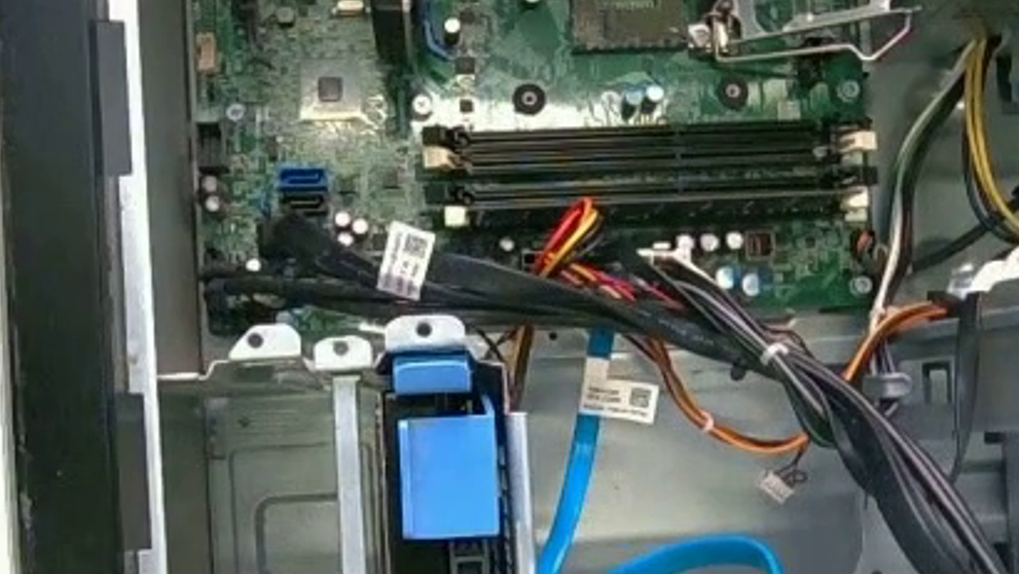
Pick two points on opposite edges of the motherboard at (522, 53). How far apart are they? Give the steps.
True span ≈ 24.0 cm
Edges: (195, 53), (861, 53)
Span in the image = 861 − 195 = 666 px
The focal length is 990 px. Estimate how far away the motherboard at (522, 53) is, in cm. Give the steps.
Distance = focal length × true span ÷ span in the image = 990 × 24.0 ÷ 666 = 35.7 cm
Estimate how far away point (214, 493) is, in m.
0.364
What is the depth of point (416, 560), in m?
0.218
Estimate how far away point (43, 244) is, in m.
0.193
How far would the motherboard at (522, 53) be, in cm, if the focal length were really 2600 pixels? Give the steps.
Distance = focal length × true span ÷ span in the image = 2600 × 24.0 ÷ 666 = 93.7 cm
